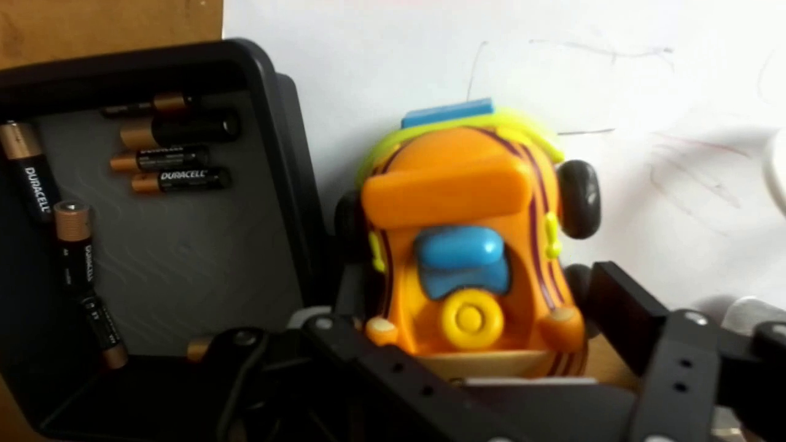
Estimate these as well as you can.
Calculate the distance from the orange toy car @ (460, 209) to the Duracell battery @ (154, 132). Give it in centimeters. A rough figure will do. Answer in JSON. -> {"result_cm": 14}
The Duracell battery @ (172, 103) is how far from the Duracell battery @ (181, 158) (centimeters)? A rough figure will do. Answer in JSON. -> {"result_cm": 3}
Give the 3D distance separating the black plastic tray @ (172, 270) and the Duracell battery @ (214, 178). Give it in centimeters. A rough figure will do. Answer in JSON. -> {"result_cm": 7}
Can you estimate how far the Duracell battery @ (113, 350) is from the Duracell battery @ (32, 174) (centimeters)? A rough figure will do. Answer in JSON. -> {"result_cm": 11}
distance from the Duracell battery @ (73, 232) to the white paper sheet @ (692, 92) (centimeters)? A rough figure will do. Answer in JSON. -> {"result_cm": 28}
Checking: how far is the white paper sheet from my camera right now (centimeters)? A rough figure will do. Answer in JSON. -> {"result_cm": 16}
